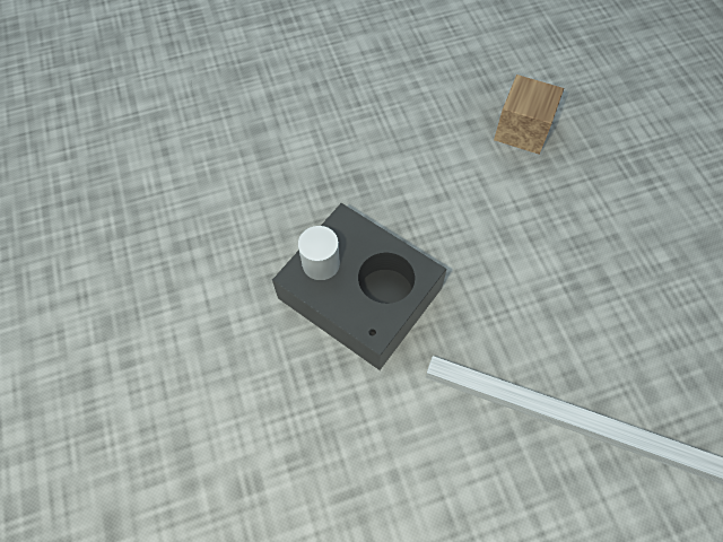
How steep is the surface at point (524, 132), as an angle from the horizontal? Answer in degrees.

90

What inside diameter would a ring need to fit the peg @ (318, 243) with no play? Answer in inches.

1.1

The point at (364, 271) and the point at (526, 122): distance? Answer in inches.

7.1

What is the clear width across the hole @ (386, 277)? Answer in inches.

1.6

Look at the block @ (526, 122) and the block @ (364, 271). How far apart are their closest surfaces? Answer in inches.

5.6

